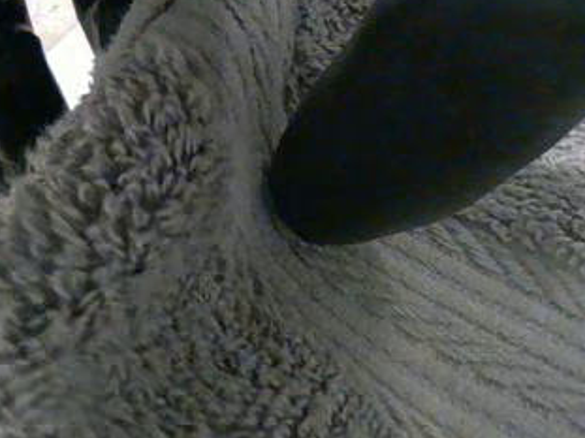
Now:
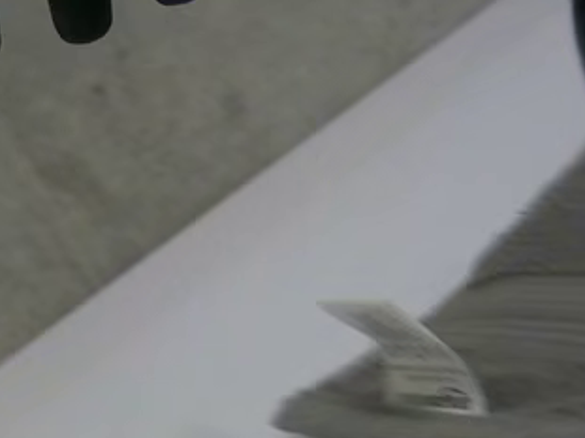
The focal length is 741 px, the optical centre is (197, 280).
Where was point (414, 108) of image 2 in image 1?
out of view
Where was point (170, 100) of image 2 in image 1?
out of view
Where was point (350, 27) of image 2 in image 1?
out of view
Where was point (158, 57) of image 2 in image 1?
out of view
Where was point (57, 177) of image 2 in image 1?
out of view
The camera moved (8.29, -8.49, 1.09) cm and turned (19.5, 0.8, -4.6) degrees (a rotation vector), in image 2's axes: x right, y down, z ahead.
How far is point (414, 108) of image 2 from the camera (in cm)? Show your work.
In image 1: out of view, so can't triangulate
Depth ≈ 66.1 cm
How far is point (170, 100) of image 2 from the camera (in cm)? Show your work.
In image 1: out of view, so can't triangulate
Depth ≈ 69.7 cm
